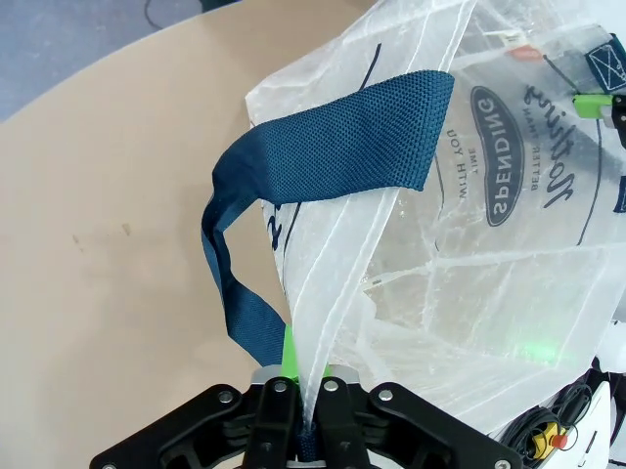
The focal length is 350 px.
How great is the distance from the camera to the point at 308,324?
0.108 metres

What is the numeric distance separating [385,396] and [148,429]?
65 millimetres

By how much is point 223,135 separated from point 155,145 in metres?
0.074

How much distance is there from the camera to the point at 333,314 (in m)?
0.105

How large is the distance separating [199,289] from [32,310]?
0.197m

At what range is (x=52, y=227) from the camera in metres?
0.297

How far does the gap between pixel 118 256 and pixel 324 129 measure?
0.991ft

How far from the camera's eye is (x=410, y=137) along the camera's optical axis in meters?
0.094

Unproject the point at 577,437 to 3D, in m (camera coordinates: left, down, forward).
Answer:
(-0.736, 0.526, 0.715)

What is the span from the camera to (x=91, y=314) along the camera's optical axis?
0.311m

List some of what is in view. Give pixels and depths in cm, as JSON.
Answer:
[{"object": "navy strap", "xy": [333, 137], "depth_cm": 10.5}]

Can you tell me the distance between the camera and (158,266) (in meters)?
0.334

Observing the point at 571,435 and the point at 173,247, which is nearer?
the point at 173,247

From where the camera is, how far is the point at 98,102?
1.003ft

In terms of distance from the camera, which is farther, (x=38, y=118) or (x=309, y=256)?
(x=38, y=118)

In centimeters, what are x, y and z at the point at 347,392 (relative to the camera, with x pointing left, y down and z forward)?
(-0.8, 4.0, 9.6)

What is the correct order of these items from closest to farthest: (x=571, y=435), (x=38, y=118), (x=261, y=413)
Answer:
(x=261, y=413)
(x=38, y=118)
(x=571, y=435)

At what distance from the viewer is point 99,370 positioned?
0.312m
